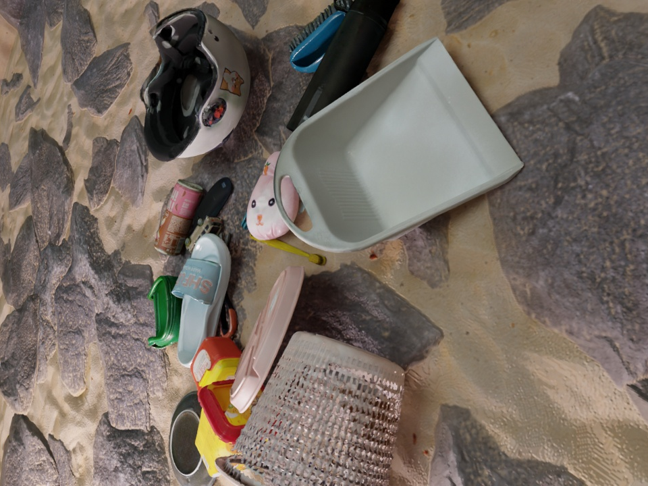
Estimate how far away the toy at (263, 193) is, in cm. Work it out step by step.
Edge pixels: (279, 152), (245, 226)
True size ~ 13.6 cm
Apparent size = sqrt((279 - 245)**2 + (226 - 152)**2) = 81 px
Focal length ~ 620 px
Depth = focal length * true size / apparent size = 620 * 13.6 / 81 = 104.1 cm
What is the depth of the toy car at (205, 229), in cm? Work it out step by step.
Edge pixels: (184, 243), (222, 221)
True size ~ 8.4 cm
Apparent size = sqrt((222 - 184)**2 + (243 - 221)**2) = 44 px
Depth = focal length * true size / apparent size = 620 * 8.4 / 44 = 118.4 cm
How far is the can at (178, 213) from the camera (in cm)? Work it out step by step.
Edge pixels: (190, 182), (163, 254)
True size ~ 15.3 cm
Apparent size = sqrt((190 - 163)**2 + (254 - 182)**2) = 77 px
Depth = focal length * true size / apparent size = 620 * 15.3 / 77 = 123.2 cm
